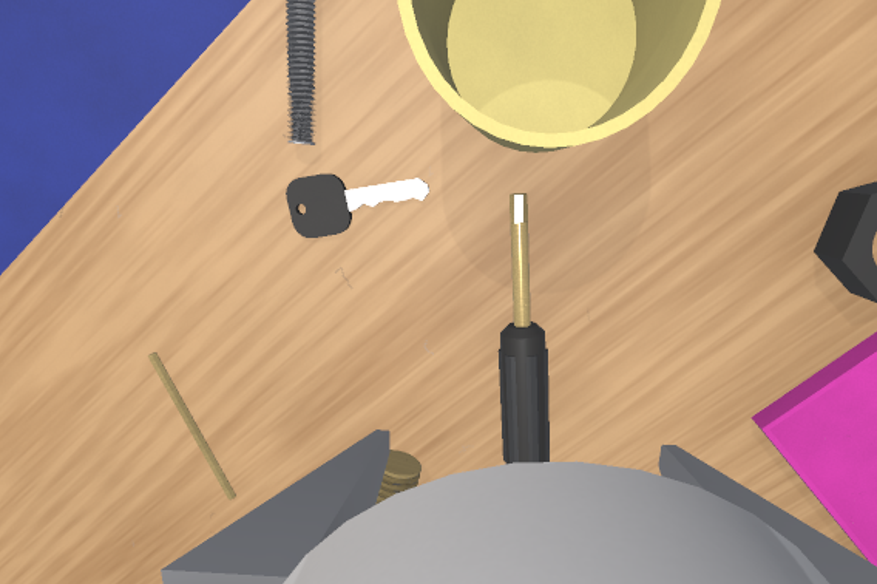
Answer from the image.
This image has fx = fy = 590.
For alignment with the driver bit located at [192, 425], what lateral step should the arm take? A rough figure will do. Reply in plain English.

The side offset from the fingertips to the driver bit located at [192, 425] works out to 139 mm left.

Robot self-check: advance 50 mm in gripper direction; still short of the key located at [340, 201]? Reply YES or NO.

YES.

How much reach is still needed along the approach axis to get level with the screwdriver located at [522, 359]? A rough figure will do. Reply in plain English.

Looking down the gripper's axis, the fingertips are behind the screwdriver located at [522, 359] by 74 mm.

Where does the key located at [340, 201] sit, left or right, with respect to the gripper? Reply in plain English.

With respect to the fingers, the key located at [340, 201] is located on the left.

